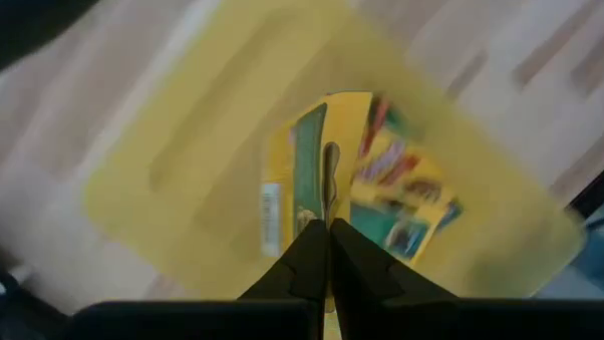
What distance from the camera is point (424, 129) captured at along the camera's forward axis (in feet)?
0.83

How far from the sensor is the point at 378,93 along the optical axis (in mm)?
246

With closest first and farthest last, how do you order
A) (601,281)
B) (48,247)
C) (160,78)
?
1. (160,78)
2. (48,247)
3. (601,281)

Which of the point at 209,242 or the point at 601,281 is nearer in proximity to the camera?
the point at 209,242

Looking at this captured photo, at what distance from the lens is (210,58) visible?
0.775 feet

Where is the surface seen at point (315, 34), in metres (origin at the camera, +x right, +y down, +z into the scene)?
(0.010, -0.098, 0.236)

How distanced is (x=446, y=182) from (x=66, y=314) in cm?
33.6

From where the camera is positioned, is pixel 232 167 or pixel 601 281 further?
pixel 601 281

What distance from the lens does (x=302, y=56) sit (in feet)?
0.78

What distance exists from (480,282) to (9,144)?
39.6cm

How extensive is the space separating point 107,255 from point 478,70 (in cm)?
32.7

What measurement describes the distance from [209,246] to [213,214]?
0.03 metres

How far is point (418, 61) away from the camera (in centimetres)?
24.3

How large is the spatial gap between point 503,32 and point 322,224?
0.766 feet

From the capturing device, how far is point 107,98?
0.780 ft

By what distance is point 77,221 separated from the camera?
0.26 meters

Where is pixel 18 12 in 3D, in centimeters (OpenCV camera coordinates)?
(-19.6, -10.9, 22.3)

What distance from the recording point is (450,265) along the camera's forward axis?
10.93 inches

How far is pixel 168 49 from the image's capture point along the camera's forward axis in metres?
0.23

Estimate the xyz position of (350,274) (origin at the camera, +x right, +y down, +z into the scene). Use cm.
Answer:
(1.1, 2.4, 7.5)

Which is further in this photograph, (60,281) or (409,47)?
(60,281)

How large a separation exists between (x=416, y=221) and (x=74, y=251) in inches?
10.91

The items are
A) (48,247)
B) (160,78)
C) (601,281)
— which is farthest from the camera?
(601,281)
